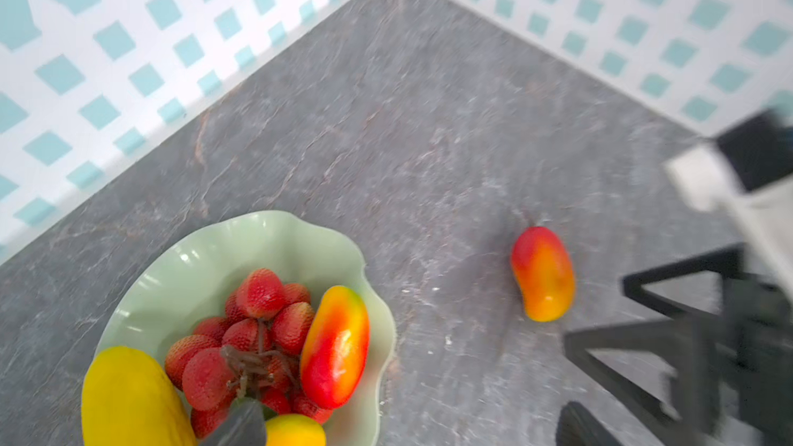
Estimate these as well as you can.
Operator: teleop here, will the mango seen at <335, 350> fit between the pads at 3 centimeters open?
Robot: No
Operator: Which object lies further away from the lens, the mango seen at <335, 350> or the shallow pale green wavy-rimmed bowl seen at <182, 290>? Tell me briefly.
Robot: The shallow pale green wavy-rimmed bowl, I'd say.
